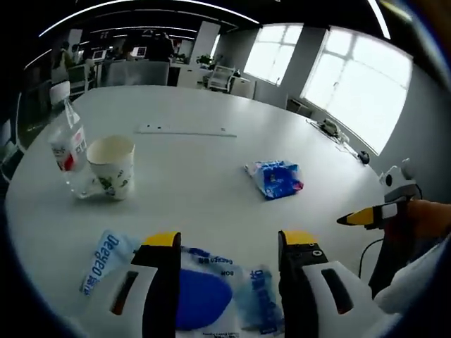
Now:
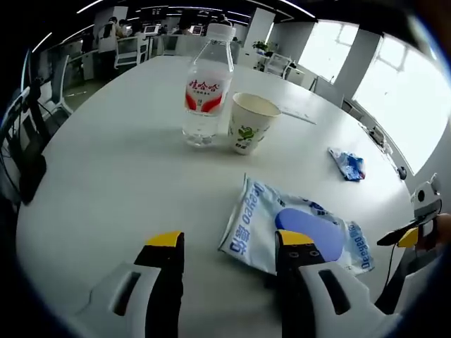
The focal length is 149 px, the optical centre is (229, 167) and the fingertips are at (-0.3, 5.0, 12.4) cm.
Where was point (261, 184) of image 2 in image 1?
[118, 235]
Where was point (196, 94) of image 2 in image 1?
[57, 157]
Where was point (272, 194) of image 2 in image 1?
[128, 246]
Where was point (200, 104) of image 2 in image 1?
[62, 165]
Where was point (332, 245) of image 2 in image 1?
[206, 307]
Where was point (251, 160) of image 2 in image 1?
[129, 204]
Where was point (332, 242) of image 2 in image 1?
[207, 303]
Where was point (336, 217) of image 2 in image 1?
[228, 264]
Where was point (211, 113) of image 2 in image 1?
[73, 170]
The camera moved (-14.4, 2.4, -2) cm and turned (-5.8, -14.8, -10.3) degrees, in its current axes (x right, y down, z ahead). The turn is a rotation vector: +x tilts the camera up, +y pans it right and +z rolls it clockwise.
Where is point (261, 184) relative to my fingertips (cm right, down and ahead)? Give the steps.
In image 1: (118, 235)
Lens distortion: too large to triangulate
Depth: about 18.2 cm
Right of the camera = (x - centre x) * depth / focal length = (261 - 229) * 18.2 / 149 = 3.9 cm
Down from the camera = (y - centre y) * depth / focal length = (184 - 167) * 18.2 / 149 = 2.1 cm
From the fingertips = (right, down, depth) - fingertips = (3.9, 2.1, 18.2) - (-0.3, 5.0, 12.4) = (4.2, -2.9, 5.8) cm
Between the fingers? no
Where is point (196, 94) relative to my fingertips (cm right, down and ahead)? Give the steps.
In image 1: (57, 157)
Lens distortion: too large to triangulate
Depth: about 15.5 cm
Right of the camera: about -3.9 cm
Down from the camera: about -8.4 cm
From the fingertips = (right, down, depth) - fingertips = (-3.9, -8.4, 15.5) - (-0.3, 5.0, 12.4) = (-3.6, -13.4, 3.1) cm
Between the fingers? no
